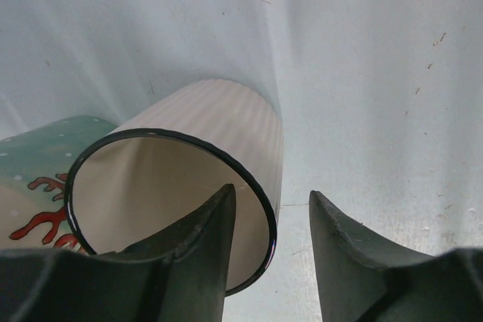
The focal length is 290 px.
The arm's lateral step to align the jaws with the reindeer-print mug at (28, 168) is 11.6 centimeters left.
The side of the gripper that the cream ribbed cup at (216, 111) is on is the left.
The axial distance from the jaws to the cream ribbed cup at (216, 111) is 1.6 centimeters.
